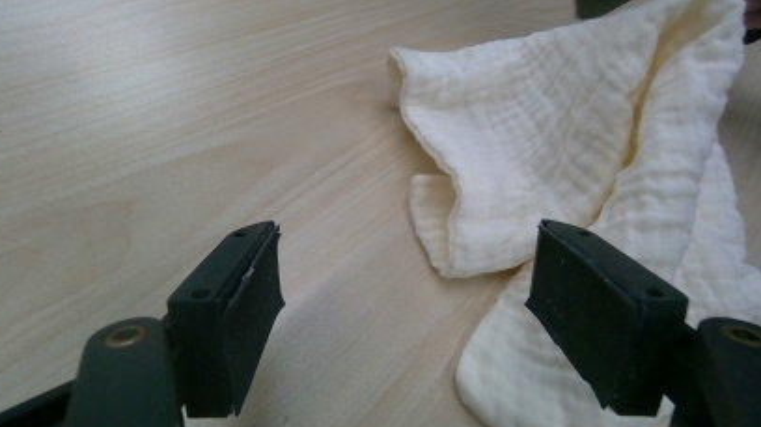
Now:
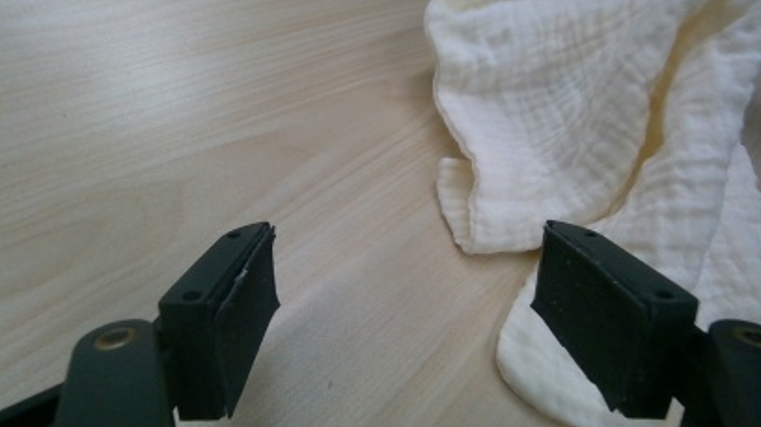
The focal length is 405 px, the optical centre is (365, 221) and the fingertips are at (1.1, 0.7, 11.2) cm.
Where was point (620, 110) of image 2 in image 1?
[604, 121]
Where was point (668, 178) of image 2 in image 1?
[639, 188]
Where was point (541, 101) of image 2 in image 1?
[512, 113]
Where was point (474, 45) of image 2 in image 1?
[442, 58]
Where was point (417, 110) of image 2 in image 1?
[385, 116]
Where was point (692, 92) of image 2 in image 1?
[667, 100]
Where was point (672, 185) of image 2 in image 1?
[642, 196]
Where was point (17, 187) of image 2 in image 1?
out of view
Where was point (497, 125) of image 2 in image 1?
[471, 139]
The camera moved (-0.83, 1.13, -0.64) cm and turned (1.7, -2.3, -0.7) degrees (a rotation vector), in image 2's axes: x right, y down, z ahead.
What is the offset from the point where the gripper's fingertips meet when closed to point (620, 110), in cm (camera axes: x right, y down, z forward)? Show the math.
Same point in image 1: (604, 121)
Lens distortion: small
Corrected for the turn = (604, 121) rotated by (-1.7, 2.3, 0.7) degrees = (626, 134)
Parallax in y = 134 - 110 = 24 px
Pixels from centre = 134 - 221 = -87 px
Depth = (focal length * move down - pixels from centre * move ahead) / parallax = (405 * 1.13 - (-87) * (-0.64)) / 24 = (457.65 - 55.68) / 24 = 401.97 / 24 = 16.7 cm
Right of the camera = (x - centre x) * depth / focal length = (620 - 365) * 16.7 / 405 = 10.5 cm
Down from the camera = (y - centre y) * depth / focal length = (110 - 221) * 16.7 / 405 = -4.6 cm
Offset = (right, down, depth) - fingertips = (10.5, -4.6, 16.7) - (1.1, 0.7, 11.2) = (9.4, -5.3, 5.5) cm
Is that point where the fingertips would close? no
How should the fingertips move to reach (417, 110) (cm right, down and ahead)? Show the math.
Same point in image 1: (385, 116)
Lens distortion: small
Corrected for the turn = (385, 116) rotated by (-1.7, 2.3, 0.7) degrees = (402, 129)
Parallax in y = 129 - 110 = 19 px
Pixels from centre = 129 - 221 = -92 px
Depth = (focal length * move down - pixels from centre * move ahead) / parallax = (405 * 1.13 - (-92) * (-0.64)) / 19 = (457.65 - 58.88) / 19 = 398.77 / 19 = 21.0 cm
Right of the camera = (x - centre x) * depth / focal length = (417 - 365) * 21.0 / 405 = 2.7 cm
Down from the camera = (y - centre y) * depth / focal length = (110 - 221) * 21.0 / 405 = -5.8 cm
Offset = (right, down, depth) - fingertips = (2.7, -5.8, 21.0) - (1.1, 0.7, 11.2) = (1.6, -6.5, 9.8) cm
Is that point where the fingertips would close? no
